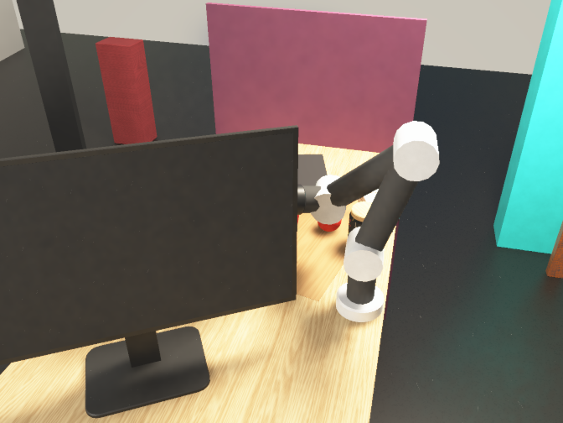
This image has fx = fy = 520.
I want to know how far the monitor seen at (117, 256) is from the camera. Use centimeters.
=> 86.7 cm
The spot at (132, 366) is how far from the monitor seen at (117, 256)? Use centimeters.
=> 26.7 cm
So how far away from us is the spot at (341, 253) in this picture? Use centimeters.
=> 133.0 cm
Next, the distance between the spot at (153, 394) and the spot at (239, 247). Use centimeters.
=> 31.2 cm
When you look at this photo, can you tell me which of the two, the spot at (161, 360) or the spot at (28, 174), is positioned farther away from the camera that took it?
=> the spot at (161, 360)
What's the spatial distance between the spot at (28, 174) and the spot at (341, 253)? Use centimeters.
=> 78.4 cm
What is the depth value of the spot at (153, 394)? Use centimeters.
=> 96.1 cm
